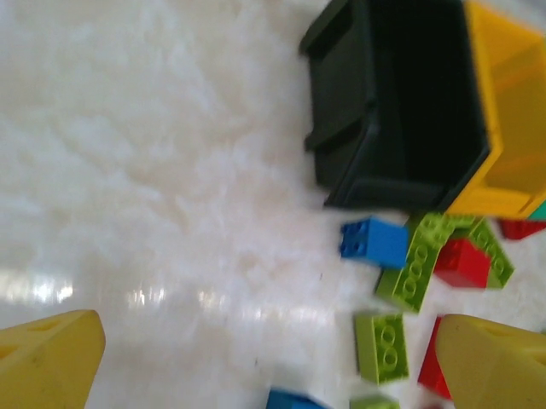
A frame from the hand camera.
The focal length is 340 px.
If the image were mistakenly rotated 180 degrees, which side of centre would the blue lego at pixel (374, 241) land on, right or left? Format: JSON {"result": "left"}
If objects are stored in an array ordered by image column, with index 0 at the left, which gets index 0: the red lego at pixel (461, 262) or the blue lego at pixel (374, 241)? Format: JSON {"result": "the blue lego"}
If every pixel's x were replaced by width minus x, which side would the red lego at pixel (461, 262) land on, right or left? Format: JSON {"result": "left"}
